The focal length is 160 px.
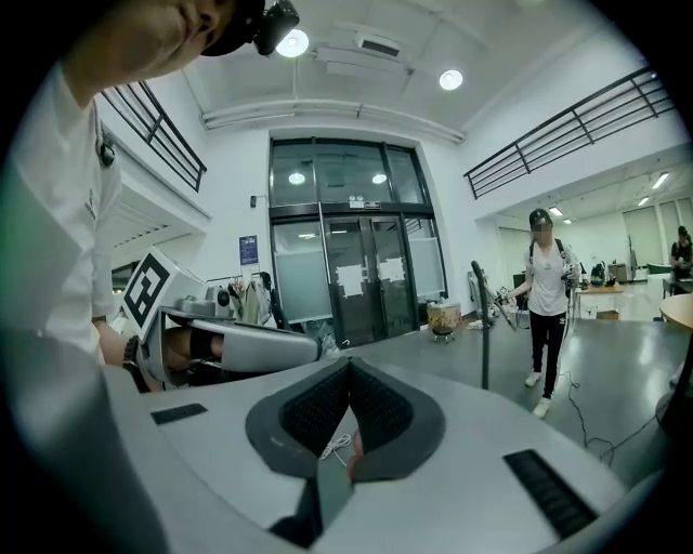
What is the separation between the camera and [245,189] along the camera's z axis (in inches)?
94.19

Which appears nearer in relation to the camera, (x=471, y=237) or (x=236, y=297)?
(x=236, y=297)

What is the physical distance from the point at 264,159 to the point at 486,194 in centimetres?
524.2

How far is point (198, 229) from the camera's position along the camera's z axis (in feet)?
6.648

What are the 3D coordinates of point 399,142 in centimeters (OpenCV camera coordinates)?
(130.1, -348.2, 344.8)

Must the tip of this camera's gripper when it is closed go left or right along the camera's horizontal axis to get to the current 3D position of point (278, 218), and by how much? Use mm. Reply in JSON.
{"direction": "left", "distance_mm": 1259}

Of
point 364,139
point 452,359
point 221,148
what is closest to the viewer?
point 452,359

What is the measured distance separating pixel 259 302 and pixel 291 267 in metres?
0.978

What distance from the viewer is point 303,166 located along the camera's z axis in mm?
3014

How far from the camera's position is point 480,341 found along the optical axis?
2.116 m

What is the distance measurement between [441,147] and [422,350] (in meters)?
5.256

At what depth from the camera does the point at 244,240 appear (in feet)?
7.672

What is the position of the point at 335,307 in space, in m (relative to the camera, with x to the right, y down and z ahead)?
(-0.245, 0.566, 2.906)

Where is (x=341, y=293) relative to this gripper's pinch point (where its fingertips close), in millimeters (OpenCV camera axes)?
(-123, 264, 2861)

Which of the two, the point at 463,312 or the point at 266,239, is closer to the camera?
the point at 266,239

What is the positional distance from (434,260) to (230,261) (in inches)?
158.82

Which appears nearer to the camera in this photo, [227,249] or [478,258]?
[227,249]

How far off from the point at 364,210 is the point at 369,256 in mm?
929

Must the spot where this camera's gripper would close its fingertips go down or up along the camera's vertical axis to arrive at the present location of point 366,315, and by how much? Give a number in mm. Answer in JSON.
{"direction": "down", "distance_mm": 689}

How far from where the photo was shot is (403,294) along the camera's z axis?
3.262 metres

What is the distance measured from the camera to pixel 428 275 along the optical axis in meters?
3.413

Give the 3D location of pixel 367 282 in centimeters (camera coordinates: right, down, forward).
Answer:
(36.0, 12.4, 310.1)

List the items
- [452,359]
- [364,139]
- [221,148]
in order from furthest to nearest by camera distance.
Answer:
[364,139], [221,148], [452,359]

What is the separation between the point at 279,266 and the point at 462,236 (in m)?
4.079

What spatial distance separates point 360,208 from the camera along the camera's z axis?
3063mm

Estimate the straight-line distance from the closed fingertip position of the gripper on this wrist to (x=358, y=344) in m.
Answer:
3.131

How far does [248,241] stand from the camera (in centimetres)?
235.7
